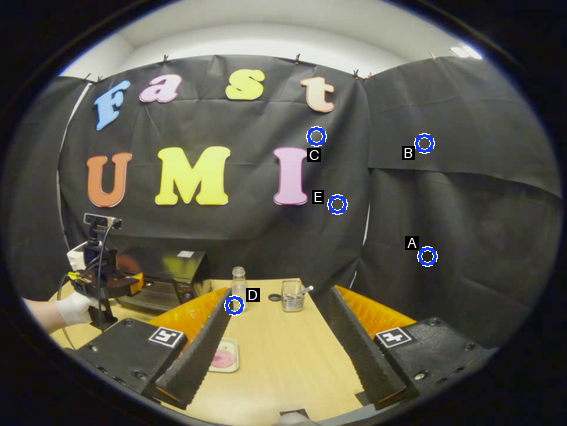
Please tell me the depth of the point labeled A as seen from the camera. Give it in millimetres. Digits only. 596
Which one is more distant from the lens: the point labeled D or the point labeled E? point labeled E
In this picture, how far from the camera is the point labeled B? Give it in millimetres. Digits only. 592
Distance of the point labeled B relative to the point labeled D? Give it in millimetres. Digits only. 1046
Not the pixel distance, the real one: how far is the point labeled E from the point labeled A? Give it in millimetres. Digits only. 530
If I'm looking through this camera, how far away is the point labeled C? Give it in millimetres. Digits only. 853
